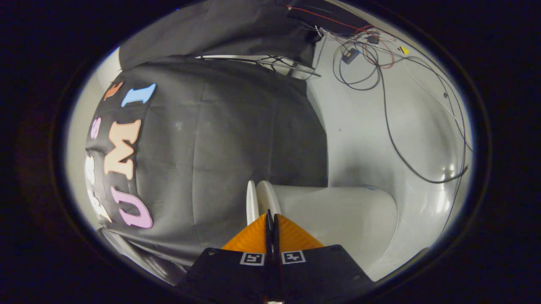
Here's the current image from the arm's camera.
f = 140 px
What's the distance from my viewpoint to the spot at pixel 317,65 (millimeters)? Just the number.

568

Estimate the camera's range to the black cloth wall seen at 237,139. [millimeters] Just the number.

501

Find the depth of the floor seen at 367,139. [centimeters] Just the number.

32.6

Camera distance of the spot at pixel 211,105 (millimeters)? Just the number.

487

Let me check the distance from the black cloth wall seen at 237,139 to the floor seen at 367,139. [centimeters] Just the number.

44.9

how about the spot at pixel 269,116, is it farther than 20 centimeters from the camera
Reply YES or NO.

YES.

